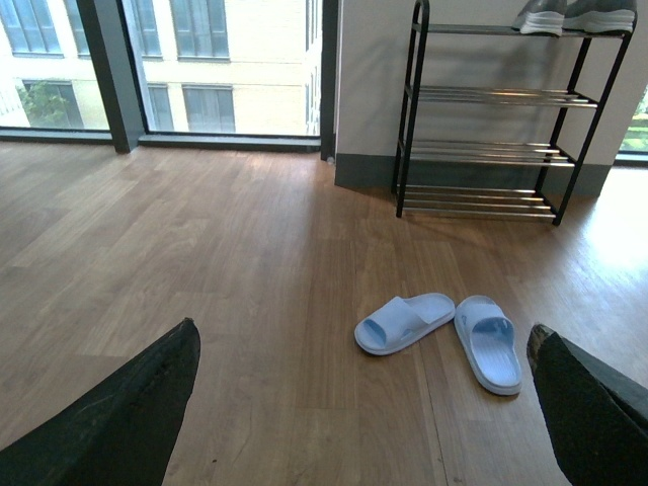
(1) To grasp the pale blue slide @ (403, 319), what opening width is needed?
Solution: About 0.094 m.
